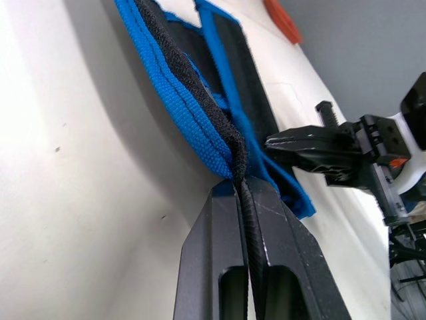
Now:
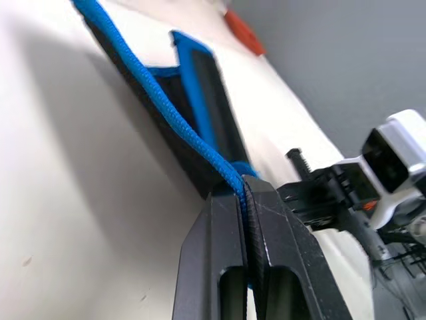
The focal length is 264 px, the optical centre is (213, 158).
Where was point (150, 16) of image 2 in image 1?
out of view
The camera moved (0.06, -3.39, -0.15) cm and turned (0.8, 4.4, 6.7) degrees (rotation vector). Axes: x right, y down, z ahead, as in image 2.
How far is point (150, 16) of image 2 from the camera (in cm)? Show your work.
Same point in image 1: out of view, so can't triangulate
Depth by eye ≈ 30.7 cm
